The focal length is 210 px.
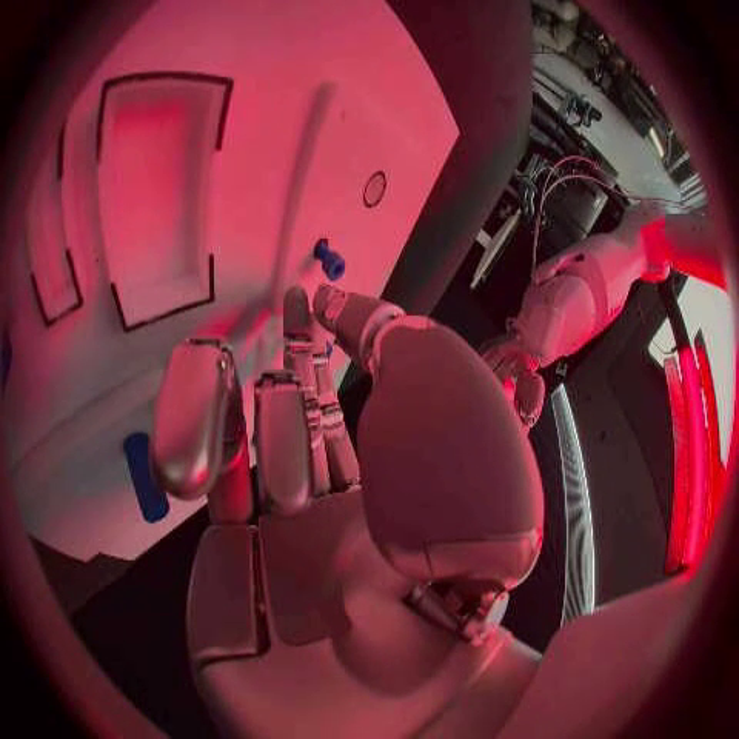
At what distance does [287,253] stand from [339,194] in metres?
0.042

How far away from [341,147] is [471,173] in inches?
9.61

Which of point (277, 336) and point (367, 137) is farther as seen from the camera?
point (277, 336)

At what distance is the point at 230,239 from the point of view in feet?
0.248

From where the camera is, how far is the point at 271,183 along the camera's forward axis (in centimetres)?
7.4

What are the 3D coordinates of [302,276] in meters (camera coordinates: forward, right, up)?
(0.127, -0.040, 0.048)

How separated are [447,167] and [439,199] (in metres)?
0.035

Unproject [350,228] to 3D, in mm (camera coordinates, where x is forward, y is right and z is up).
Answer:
(132, -10, 78)

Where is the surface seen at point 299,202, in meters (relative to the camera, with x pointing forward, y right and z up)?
(0.091, -0.033, 0.069)

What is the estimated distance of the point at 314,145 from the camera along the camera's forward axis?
75 millimetres

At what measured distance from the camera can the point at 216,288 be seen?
84 millimetres

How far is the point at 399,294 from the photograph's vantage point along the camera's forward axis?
0.299 m

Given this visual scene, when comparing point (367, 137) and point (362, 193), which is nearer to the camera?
point (367, 137)

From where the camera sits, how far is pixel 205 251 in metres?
0.068

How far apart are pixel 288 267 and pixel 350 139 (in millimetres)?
69

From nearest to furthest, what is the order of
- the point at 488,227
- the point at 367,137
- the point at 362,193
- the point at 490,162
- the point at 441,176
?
the point at 367,137, the point at 362,193, the point at 441,176, the point at 490,162, the point at 488,227

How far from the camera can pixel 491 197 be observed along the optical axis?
1.179 feet

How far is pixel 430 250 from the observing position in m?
0.282

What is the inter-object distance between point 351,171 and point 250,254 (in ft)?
0.228

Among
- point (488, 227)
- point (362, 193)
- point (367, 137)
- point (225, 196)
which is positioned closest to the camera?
point (225, 196)

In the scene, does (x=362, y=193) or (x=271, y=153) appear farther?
(x=362, y=193)

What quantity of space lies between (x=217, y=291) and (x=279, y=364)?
85 millimetres

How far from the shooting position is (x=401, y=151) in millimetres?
114
